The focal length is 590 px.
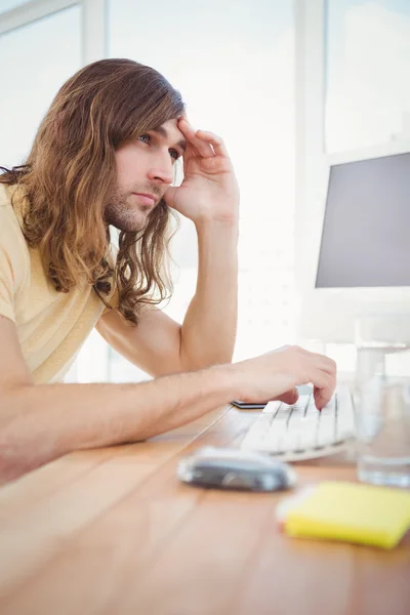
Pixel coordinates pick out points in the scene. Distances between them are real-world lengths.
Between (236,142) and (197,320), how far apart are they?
4.64 ft

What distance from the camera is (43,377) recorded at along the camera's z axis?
1409mm

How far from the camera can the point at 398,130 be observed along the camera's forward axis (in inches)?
88.8

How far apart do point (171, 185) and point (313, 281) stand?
1.67ft

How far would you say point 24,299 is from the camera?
122 centimetres

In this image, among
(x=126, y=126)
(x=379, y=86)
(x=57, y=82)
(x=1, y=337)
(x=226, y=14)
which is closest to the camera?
(x=1, y=337)

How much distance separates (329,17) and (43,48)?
1714mm

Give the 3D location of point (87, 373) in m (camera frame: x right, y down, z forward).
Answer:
(-0.64, 0.36, 3.21)

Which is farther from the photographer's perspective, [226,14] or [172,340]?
[226,14]

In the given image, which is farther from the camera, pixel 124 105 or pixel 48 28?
pixel 48 28

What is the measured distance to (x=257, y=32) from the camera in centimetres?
261

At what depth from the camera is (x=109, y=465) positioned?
2.22 ft

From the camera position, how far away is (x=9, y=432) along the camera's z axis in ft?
2.46

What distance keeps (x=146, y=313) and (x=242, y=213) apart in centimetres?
119

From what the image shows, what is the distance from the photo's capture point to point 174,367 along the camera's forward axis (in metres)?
1.48

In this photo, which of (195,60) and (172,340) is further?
(195,60)

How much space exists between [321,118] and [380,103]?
24cm

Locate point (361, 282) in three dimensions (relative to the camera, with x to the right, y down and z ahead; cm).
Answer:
(37, -6, 138)

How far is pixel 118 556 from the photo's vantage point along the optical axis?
0.41 m

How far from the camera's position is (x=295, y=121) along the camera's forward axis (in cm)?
247

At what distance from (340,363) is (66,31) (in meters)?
2.36

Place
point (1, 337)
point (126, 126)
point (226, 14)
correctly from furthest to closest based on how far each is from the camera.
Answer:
1. point (226, 14)
2. point (126, 126)
3. point (1, 337)

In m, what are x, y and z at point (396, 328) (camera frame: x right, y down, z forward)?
(0.44, 0.05, 1.34)
